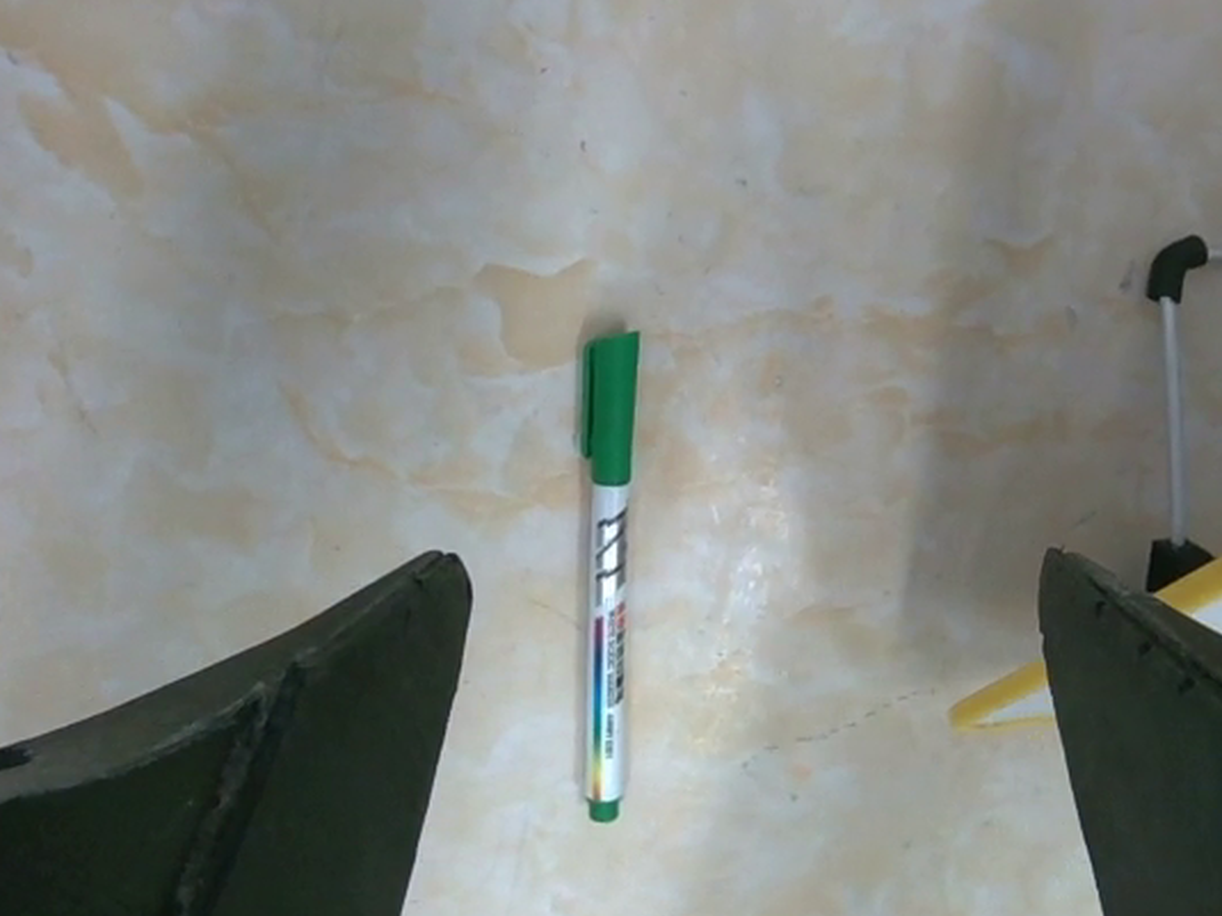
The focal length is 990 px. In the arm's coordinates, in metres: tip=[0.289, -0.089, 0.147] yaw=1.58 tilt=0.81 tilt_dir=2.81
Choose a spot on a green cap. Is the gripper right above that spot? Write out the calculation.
Green cap: at (615, 350)
Where the gripper would land: (596, 461)
Error right in the picture ≈ 0.004 m
Error up in the picture ≈ 0.029 m
Picture right, in the arm's axes = (cos(yaw), sin(yaw)) = (cos(1.58), sin(1.58)) = (-0.009, 1.000)
Picture up, in the arm's axes = (-sin(yaw), cos(yaw)) = (-1.000, -0.009)
Move = error right × picture right + error up × picture up = 0.004 × (-0.009, 1.000) + 0.029 × (-1.000, -0.009) = (-0.029, 0.004) m
Target = tip + move = (0.289, -0.089) + (-0.029, 0.004) = (0.260, -0.085) m
Distance to move = √((-0.029)² + 0.004²) = 0.029 m
Lined up (within 0.02 m)? 0.029 ≥ 0.02, so no
